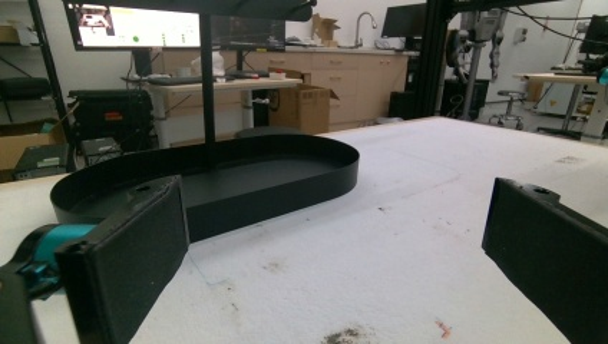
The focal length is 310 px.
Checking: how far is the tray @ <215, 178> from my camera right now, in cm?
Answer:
36.0 centimeters
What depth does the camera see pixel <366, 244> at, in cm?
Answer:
24.0 centimeters
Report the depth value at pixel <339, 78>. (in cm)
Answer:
299.6 centimeters
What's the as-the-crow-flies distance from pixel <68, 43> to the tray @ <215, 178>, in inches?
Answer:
113.4 inches
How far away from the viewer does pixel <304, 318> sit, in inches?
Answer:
6.7 inches
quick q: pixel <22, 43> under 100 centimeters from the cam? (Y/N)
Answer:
N
